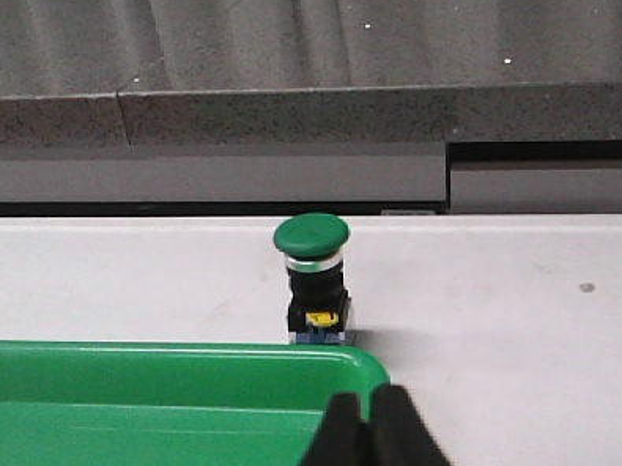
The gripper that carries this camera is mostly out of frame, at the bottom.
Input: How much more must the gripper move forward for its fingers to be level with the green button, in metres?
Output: 0.261
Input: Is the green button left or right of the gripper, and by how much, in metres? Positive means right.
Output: -0.029
